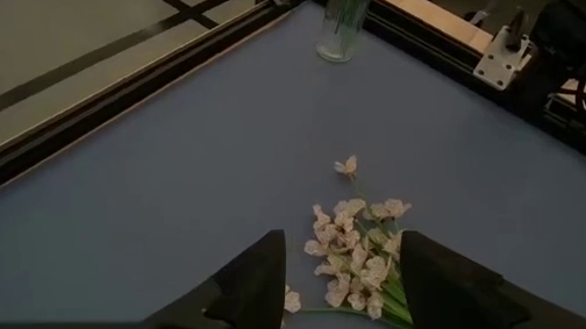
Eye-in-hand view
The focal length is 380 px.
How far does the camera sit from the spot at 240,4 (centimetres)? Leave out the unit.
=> 210
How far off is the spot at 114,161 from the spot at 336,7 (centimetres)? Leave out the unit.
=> 31
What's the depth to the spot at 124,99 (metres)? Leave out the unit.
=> 0.40
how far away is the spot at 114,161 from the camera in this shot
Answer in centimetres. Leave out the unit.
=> 37
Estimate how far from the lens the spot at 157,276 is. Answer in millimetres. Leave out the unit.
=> 305
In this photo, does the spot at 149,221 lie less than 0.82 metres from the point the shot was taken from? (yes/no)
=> yes
